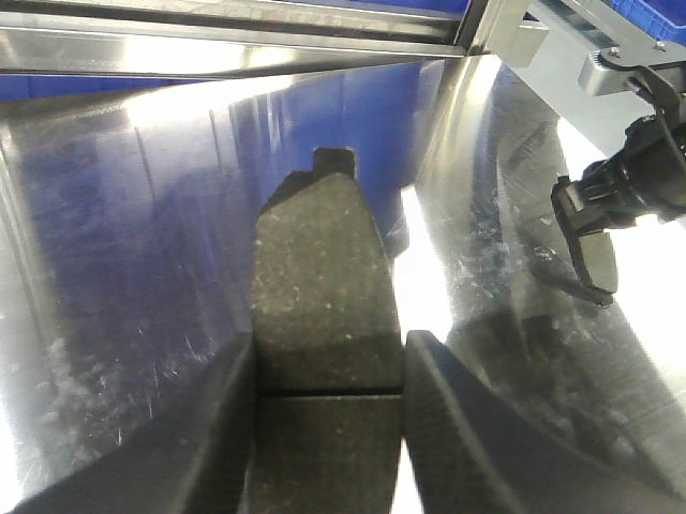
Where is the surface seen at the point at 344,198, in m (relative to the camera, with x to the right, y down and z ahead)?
(0.003, -0.008, 0.116)

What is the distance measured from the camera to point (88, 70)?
1.673ft

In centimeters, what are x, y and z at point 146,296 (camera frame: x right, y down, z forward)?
(-12.7, 4.3, 36.8)

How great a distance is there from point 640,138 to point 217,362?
0.37 meters

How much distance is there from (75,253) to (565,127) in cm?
52.8

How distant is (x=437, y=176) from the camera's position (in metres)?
0.52

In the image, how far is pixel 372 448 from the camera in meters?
0.11

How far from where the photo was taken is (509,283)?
437 mm

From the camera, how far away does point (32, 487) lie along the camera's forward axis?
10.81 inches

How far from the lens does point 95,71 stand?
1.687 ft

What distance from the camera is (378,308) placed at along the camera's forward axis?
0.11 meters

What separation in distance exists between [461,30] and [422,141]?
0.795 ft

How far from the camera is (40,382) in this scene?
0.31 meters

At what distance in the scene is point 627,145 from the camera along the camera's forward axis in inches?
14.91

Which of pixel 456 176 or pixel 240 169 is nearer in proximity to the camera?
pixel 240 169

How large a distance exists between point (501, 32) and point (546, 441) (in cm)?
71.9

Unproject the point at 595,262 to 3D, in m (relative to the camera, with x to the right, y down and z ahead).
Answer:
(0.215, 0.023, 0.431)

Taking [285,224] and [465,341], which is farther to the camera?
[465,341]

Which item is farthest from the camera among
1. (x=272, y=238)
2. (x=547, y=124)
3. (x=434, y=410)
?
(x=547, y=124)

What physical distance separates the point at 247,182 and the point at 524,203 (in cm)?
26.5

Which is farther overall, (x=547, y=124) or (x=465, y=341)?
(x=547, y=124)

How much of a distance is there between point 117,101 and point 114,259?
20.3 cm

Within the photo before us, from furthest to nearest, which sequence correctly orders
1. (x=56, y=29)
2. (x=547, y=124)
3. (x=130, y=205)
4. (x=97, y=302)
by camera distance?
1. (x=547, y=124)
2. (x=56, y=29)
3. (x=130, y=205)
4. (x=97, y=302)
